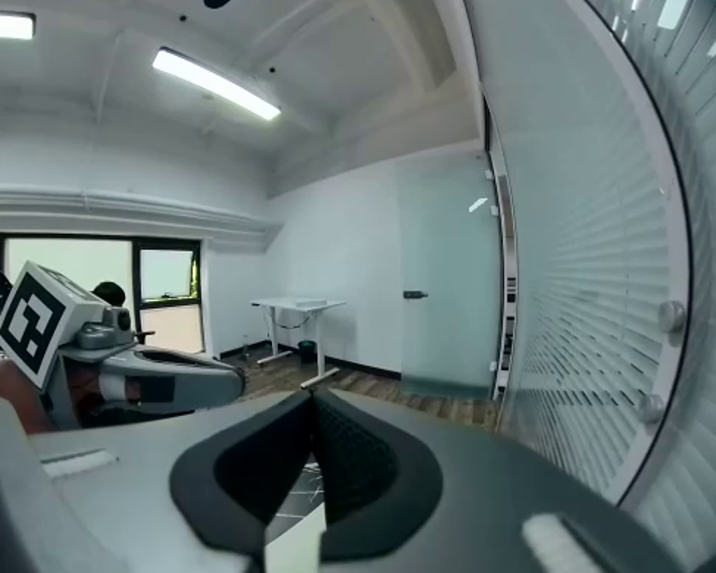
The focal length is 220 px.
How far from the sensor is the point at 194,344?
2.625 metres

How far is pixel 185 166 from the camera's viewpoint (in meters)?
2.020

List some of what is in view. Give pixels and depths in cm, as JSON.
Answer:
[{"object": "white desk", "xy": [302, 306], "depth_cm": 205.1}]

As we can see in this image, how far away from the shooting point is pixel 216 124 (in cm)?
202.5

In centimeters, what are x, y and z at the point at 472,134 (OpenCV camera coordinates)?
(118.7, -147.0, 189.2)

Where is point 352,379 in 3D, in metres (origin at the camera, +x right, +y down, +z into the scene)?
(-0.044, 1.031, 2.377)

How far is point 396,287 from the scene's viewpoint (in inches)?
91.03

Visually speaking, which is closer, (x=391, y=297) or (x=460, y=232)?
(x=460, y=232)

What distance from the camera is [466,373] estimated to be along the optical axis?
1956mm

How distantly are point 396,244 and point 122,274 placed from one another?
3.199 meters

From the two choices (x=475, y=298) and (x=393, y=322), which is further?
(x=393, y=322)

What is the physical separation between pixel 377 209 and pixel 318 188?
923 mm

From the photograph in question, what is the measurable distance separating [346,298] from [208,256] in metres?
1.925

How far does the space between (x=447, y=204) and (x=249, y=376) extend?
9.139 feet

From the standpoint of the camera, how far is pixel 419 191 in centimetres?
203.2

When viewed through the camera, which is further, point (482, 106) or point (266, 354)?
point (266, 354)

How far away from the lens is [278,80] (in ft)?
5.652

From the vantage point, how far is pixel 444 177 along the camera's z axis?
1.932 m
